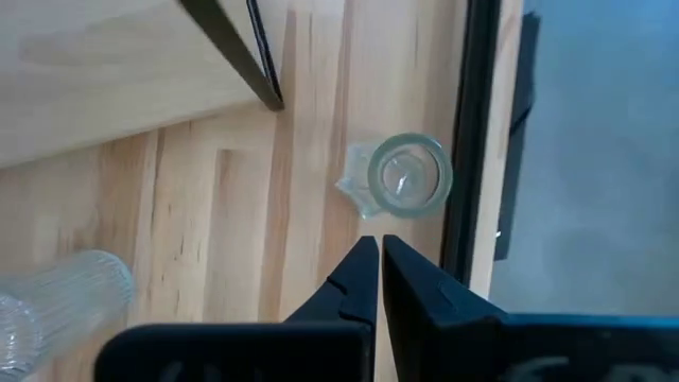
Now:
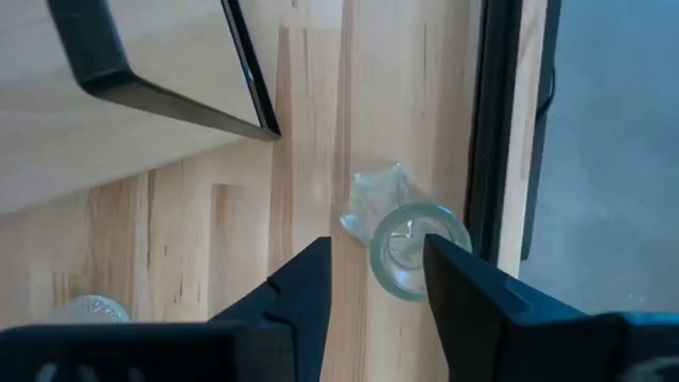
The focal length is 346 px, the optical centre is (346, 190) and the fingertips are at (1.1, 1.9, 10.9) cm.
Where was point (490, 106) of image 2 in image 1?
[472, 92]
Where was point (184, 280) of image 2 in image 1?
[185, 239]
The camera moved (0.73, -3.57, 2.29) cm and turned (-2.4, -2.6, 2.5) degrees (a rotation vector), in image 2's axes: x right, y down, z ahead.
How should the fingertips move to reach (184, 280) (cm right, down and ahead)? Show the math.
Same point in image 1: (185, 239)
Lens distortion: small
Without the rotation = (185, 239) rotated by (2.4, 2.6, -2.5) degrees = (206, 230)
Parallax in y = 230 - 280 = -50 px
Pixels from centre = 230 - 190 = 40 px
Depth = (focal length * move down - pixels from centre * move ahead) / parallax = (346 * (-3.57) - 40 * 2.29) / (-50) = (-1235.22 - 91.6) / (-50) = -1326.82 / (-50) = 26.5 cm
Right of the camera: about -12.6 cm
Down from the camera: about 7.0 cm
From the fingertips = (right, down, depth) - fingertips = (-12.6, 7.0, 26.5) - (1.1, 1.9, 10.9) = (-13.7, 5.1, 15.6) cm
Would the fingertips close on that exact spot? no
